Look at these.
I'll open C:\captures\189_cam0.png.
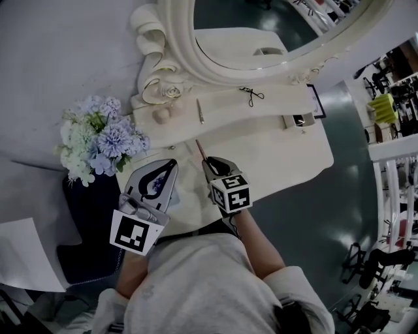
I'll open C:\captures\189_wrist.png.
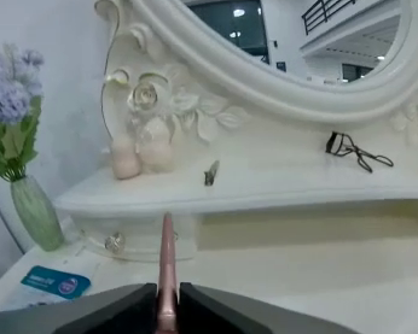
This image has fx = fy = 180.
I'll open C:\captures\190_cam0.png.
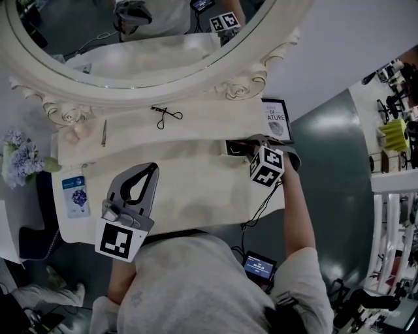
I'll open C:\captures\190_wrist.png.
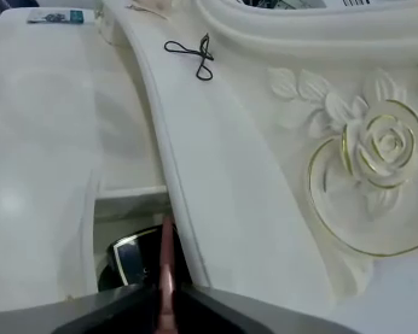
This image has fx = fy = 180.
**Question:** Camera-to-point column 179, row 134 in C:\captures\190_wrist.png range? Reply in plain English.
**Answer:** Point column 179, row 134 in C:\captures\190_wrist.png sits about 14.3 cm away.

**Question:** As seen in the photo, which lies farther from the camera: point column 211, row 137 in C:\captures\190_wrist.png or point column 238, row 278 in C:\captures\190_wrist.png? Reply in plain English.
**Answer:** Probably point column 211, row 137 in C:\captures\190_wrist.png.

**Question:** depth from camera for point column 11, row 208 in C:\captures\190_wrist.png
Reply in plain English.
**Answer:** About 11.8 cm.

